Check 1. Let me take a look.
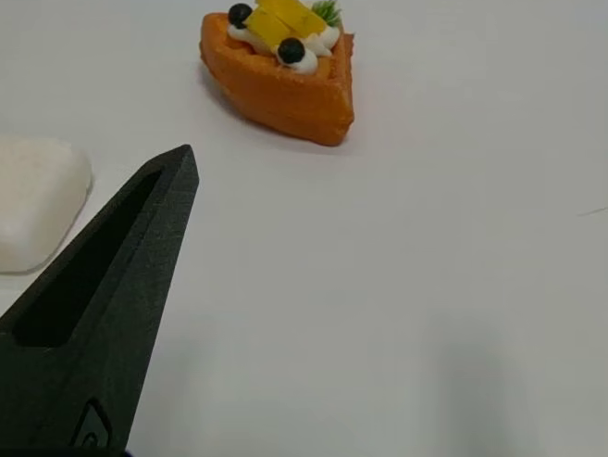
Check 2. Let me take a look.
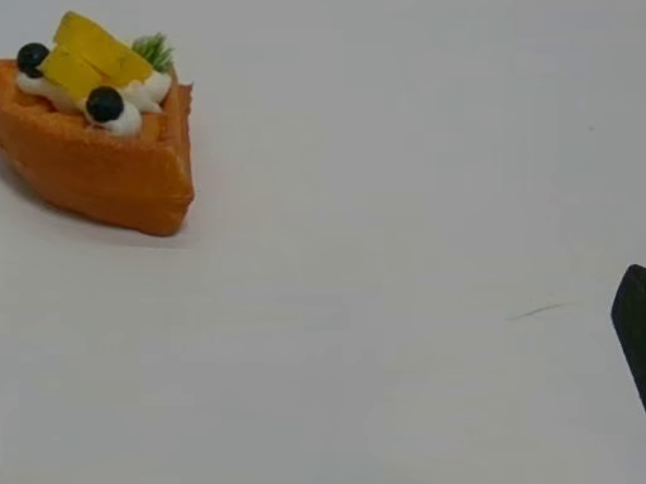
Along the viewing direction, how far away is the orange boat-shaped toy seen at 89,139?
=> about 28.1 cm
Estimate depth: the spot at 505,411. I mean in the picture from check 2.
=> about 24.8 cm
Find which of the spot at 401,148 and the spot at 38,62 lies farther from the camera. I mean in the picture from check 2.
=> the spot at 401,148
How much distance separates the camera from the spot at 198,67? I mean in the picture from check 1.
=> about 36.1 cm
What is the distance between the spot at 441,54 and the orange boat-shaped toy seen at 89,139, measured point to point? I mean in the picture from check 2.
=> about 21.8 cm
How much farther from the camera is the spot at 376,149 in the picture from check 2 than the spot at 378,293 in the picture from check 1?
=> 12.0 cm
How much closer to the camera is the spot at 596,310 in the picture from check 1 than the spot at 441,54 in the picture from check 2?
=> 20.8 cm
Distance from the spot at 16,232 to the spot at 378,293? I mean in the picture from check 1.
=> about 14.0 cm
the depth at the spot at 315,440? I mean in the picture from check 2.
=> about 23.3 cm
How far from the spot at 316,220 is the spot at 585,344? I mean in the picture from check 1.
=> about 12.2 cm
